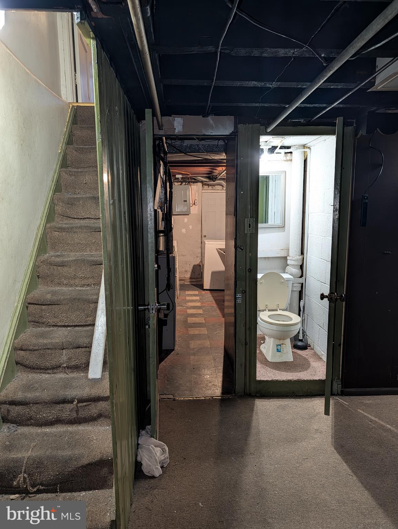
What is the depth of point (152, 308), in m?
2.272
